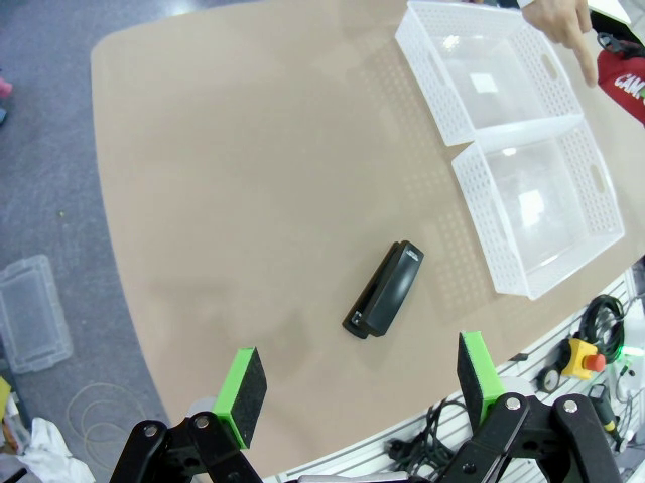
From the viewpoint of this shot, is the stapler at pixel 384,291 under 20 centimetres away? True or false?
false
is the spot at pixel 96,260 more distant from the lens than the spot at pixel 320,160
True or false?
true
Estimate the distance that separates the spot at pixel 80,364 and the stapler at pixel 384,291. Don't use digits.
one hundred nineteen centimetres
